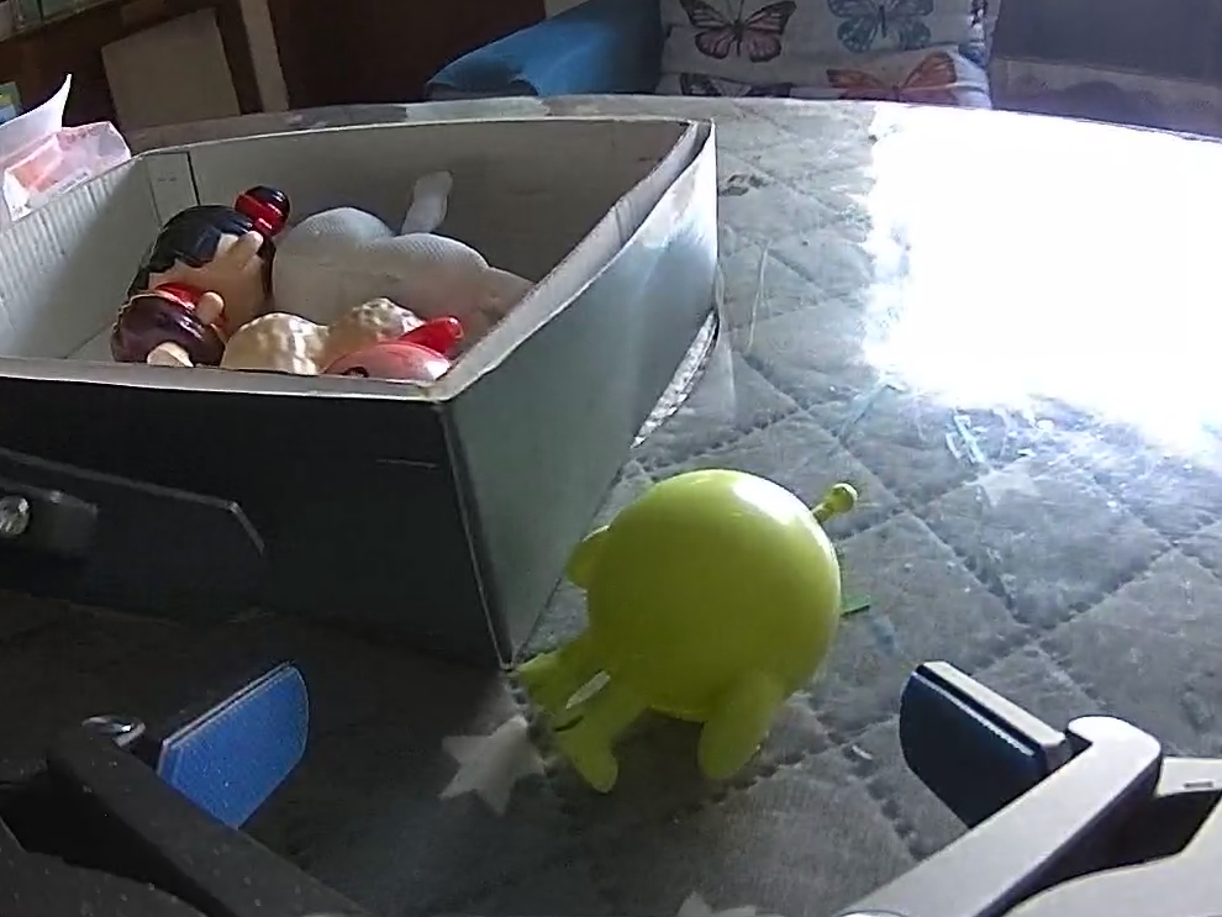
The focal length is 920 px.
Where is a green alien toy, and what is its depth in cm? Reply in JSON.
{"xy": [707, 614], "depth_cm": 15.9}
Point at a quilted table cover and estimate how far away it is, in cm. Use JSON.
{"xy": [1158, 581], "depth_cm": 19.7}
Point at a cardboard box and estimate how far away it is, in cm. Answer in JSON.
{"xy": [357, 457], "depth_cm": 17.3}
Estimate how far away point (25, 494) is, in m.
0.10
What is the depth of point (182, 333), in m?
0.28
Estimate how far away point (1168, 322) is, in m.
0.30
